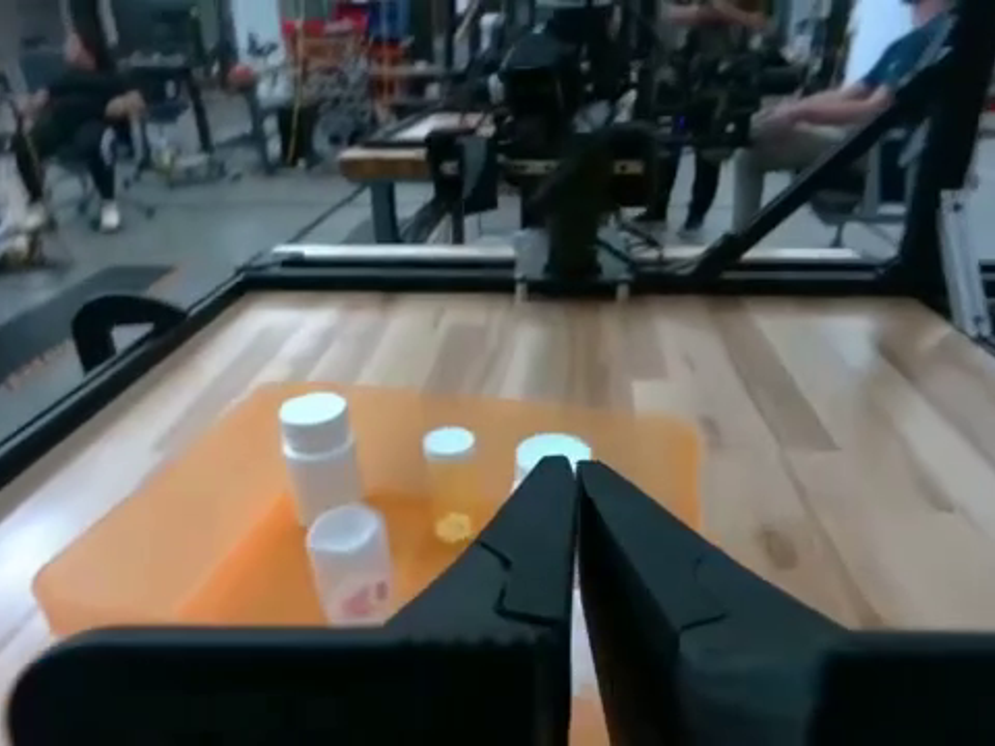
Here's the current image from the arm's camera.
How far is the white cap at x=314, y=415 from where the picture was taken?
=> Roughly 0.363 metres from the viewpoint.
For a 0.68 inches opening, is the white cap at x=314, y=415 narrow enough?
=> No.
